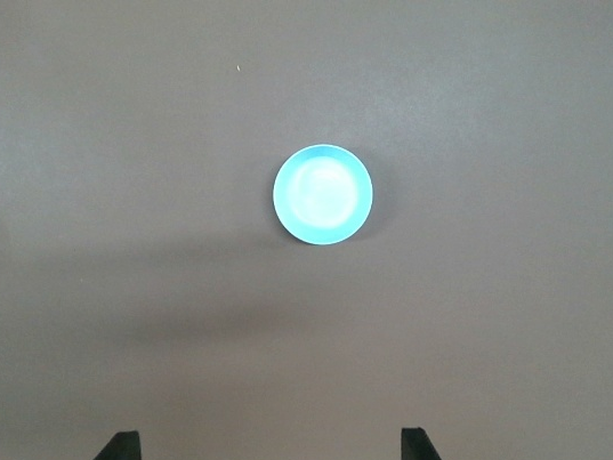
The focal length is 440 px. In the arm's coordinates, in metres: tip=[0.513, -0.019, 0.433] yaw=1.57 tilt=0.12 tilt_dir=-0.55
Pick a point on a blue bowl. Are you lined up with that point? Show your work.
Blue bowl: pixel (322, 193)
Where the gripper would land: (310, 249)
Offset right in the picture ≈ 0.016 m
Offset up in the picture ≈ 0.073 m
Picture right, in the arm's axes = (cos(yaw), sin(yaw)) = (cos(1.57), sin(1.57)) = (0.001, 1.000)
Picture up, in the arm's axes = (-sin(yaw), cos(yaw)) = (-1.000, 0.001)
Move = offset right × picture right + offset up × picture up = 0.016 × (0.001, 1.000) + 0.073 × (-1.000, 0.001) = (-0.073, 0.016) m
New position = tip + move = (0.513, -0.019) + (-0.073, 0.016) = (0.440, -0.003) m
Length of the move = √((-0.073)² + 0.016²) = 0.075 m
Lined up (within 0.02 m)? 0.075 ≥ 0.02, so no
